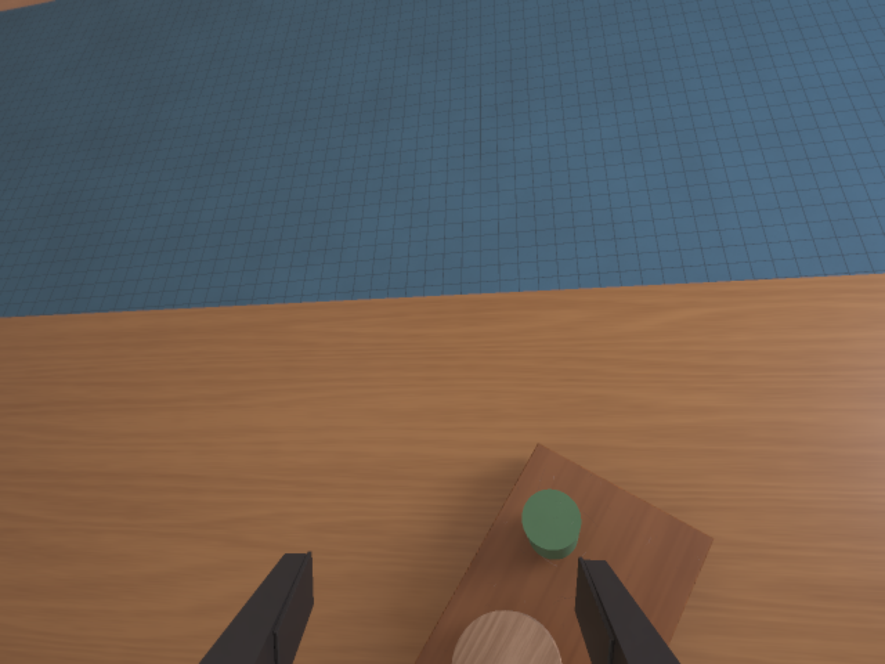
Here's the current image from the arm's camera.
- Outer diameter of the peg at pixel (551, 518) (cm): 1.8
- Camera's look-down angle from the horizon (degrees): 61
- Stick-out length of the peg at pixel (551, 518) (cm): 3.3
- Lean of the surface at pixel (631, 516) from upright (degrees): 90
